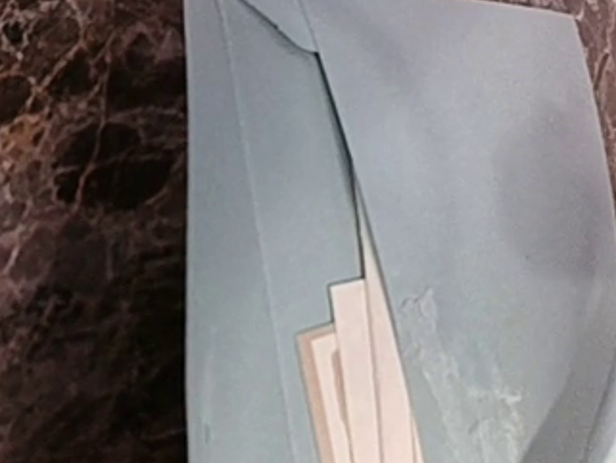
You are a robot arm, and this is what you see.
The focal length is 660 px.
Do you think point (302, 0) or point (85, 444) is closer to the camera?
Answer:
Point (85, 444).
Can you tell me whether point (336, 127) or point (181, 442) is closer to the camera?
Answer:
Point (181, 442).
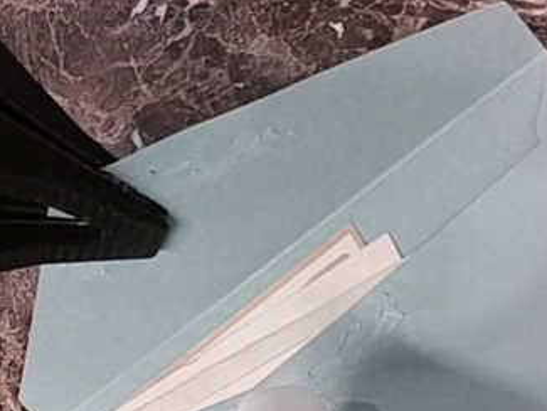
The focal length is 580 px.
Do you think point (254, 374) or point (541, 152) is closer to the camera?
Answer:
Point (541, 152).
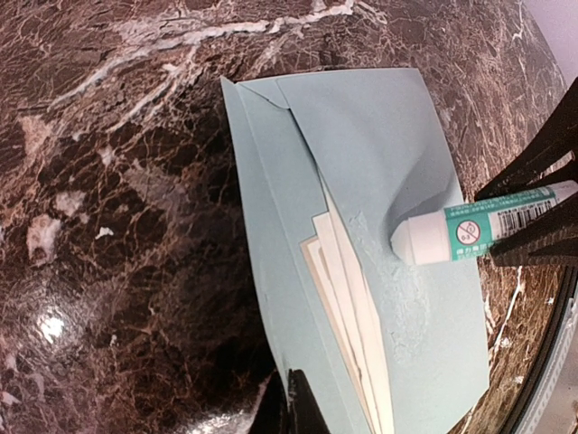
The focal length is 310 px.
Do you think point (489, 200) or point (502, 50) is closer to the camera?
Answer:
Point (489, 200).
